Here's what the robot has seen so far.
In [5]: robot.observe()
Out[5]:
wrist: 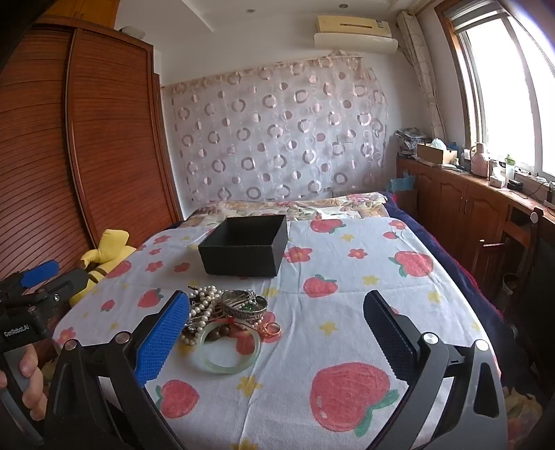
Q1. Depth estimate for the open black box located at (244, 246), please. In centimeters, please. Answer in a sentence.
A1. The open black box located at (244, 246) sits about 31.5 cm away.

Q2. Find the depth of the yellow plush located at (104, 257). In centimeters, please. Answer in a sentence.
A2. The yellow plush located at (104, 257) sits about 59.9 cm away.

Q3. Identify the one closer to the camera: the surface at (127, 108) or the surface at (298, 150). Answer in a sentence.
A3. Pretty sure it's the surface at (127, 108).

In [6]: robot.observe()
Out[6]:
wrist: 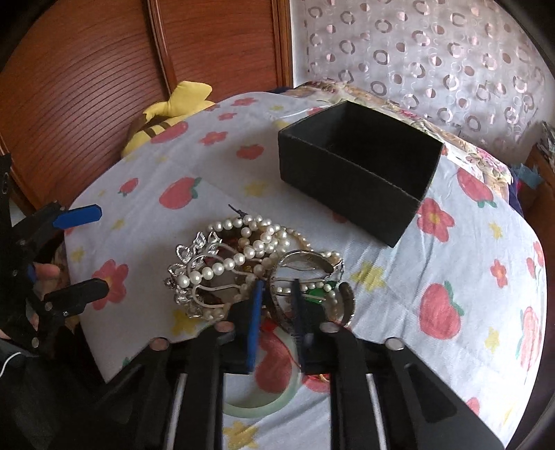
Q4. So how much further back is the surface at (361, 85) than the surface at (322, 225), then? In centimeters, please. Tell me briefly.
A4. Close to 133.4 cm.

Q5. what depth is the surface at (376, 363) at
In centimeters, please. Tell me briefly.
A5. Approximately 6.2 cm.

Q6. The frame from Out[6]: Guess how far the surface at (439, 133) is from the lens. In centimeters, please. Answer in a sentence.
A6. I'd estimate 80.1 cm.

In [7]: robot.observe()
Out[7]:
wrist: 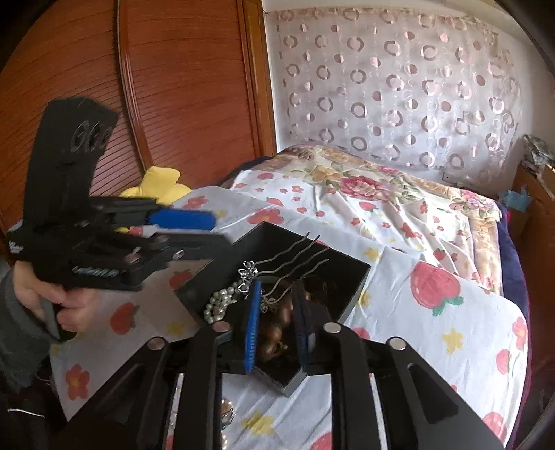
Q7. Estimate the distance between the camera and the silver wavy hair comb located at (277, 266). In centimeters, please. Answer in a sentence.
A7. It's about 21.7 cm away.

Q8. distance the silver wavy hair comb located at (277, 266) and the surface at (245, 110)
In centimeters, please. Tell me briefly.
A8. Somewhere around 114.3 cm.

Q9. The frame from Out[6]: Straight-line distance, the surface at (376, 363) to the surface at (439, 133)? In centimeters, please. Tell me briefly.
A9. Roughly 125.8 cm.

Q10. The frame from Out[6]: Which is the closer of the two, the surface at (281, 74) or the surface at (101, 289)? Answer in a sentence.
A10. It's the surface at (101, 289).

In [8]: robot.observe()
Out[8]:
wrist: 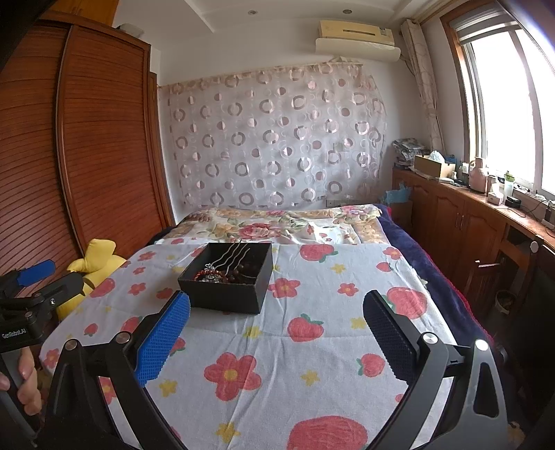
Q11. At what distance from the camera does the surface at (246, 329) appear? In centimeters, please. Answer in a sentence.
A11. I'd say 27.6 cm.

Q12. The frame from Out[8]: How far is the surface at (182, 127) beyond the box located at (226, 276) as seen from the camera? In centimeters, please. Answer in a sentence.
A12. My estimate is 156.6 cm.

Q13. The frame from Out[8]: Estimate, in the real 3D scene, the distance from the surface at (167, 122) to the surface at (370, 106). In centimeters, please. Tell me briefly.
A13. roughly 214.3 cm

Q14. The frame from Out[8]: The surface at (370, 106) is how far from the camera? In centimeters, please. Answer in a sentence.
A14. It's 171.7 cm away.

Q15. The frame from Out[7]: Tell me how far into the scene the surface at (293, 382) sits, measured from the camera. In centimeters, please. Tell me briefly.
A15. About 11.6 cm.

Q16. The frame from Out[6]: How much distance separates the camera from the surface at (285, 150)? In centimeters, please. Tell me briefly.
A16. 17.3 cm or so.

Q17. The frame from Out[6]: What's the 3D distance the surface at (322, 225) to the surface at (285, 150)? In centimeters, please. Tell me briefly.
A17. About 7.1 cm.

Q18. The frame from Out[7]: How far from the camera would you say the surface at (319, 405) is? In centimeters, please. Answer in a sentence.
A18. It's roughly 13.3 cm from the lens.

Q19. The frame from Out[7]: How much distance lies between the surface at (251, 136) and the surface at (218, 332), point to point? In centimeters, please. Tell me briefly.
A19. 128.2 cm or so.

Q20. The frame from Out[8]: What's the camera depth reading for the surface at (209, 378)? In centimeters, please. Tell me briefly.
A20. Around 20.2 cm.

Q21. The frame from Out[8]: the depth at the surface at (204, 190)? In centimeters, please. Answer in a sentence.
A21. Its depth is about 221.8 cm.

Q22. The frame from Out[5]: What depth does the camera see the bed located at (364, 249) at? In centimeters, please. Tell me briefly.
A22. Maybe 36.8 cm.

